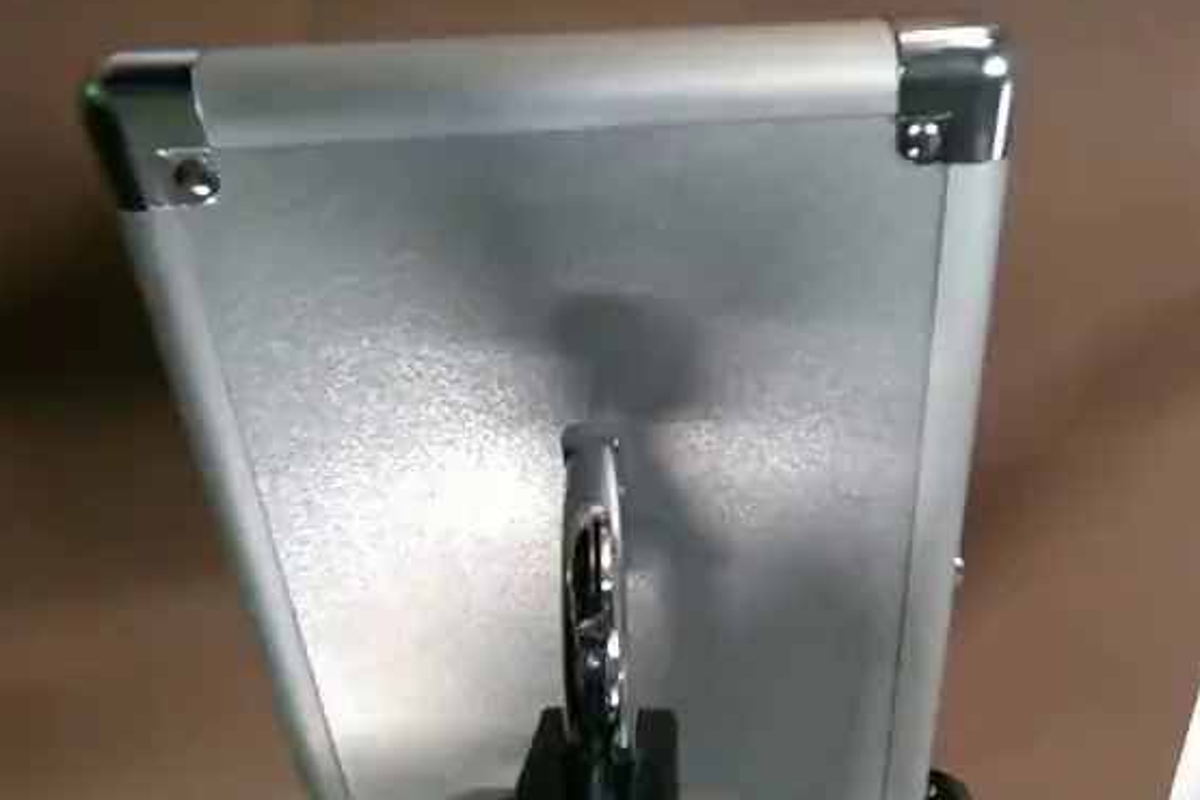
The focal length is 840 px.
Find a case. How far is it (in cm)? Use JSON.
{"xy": [420, 256], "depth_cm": 14.5}
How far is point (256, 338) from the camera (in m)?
0.149
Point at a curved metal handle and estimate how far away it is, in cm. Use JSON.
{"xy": [593, 526], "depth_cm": 12.7}
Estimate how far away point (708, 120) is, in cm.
14.2
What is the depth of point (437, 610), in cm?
18.0
